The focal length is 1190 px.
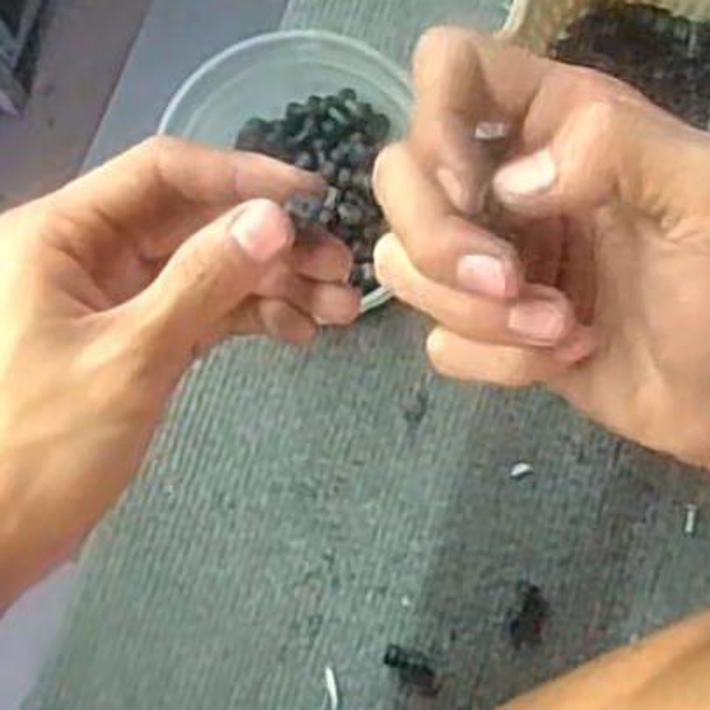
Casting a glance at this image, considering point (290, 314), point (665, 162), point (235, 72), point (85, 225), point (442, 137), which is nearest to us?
point (665, 162)

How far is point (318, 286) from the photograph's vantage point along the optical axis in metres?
0.344

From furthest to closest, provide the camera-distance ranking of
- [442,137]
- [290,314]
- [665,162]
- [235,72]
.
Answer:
[235,72]
[290,314]
[442,137]
[665,162]

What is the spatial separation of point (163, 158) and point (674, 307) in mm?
146

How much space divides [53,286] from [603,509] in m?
0.275

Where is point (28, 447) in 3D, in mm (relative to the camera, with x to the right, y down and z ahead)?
(-83, 23, 308)

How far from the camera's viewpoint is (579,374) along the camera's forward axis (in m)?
0.324

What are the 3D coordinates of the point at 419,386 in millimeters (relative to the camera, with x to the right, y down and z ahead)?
(28, 13, 514)

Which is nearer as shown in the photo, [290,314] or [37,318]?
[37,318]

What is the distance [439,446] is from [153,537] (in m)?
0.126

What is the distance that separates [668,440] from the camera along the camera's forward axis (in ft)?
1.060

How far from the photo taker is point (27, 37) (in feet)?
4.885

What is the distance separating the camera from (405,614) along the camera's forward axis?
1.644 feet

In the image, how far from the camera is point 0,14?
139.9 centimetres

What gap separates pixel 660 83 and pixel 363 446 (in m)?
0.206

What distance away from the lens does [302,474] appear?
0.509 m

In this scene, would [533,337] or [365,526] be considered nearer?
[533,337]

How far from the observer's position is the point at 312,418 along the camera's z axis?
0.512 metres

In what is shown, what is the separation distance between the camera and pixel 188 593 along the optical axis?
1.654 ft

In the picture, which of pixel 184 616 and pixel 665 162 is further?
pixel 184 616

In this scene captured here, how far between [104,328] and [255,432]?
0.647 ft

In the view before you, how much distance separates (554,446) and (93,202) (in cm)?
25.1

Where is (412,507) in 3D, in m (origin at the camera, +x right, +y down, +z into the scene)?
(0.025, 0.064, 0.508)
